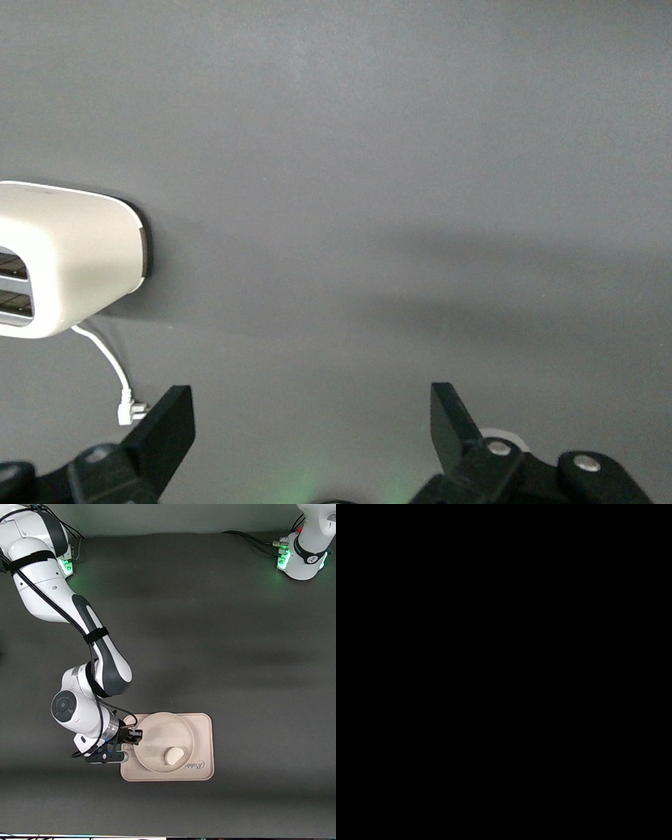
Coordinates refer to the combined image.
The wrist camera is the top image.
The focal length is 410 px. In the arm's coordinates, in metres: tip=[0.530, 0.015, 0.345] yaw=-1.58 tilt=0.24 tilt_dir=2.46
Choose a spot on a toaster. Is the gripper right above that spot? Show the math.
Toaster: pixel (63, 257)
Where the gripper would land: (373, 229)
Gap right in the image ≈ -0.303 m
Gap up in the image ≈ -0.002 m
Image right, in the arm's axes = (cos(yaw), sin(yaw)) = (cos(-1.58), sin(-1.58)) = (-0.009, -1.000)
Image up, in the arm's axes = (-sin(yaw), cos(yaw)) = (1.000, -0.009)
Move = gap right × image right + gap up × image up = -0.303 × (-0.009, -1.000) + (-0.002) × (1.000, -0.009) = (0.001, 0.303) m
Goal = tip + move = (0.530, 0.015) + (0.001, 0.303) = (0.531, 0.318) m
Distance to move = √(0.001² + 0.303²) = 0.303 m
Lined up (within 0.02 m)? 0.303 ≥ 0.02, so no
